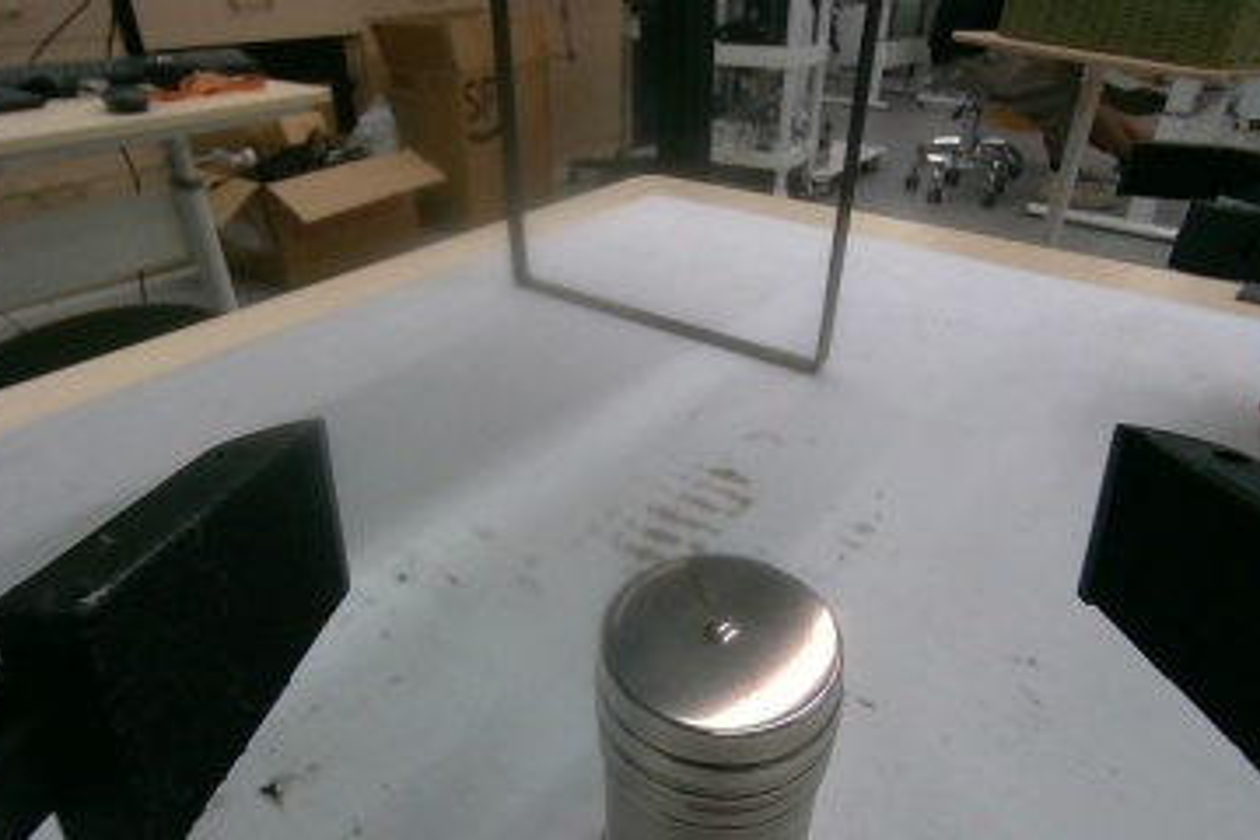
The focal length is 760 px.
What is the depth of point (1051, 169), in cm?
316.2
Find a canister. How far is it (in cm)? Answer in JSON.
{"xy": [722, 698], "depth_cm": 11.5}
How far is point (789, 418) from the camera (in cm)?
33.3
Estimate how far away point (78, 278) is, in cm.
145.6
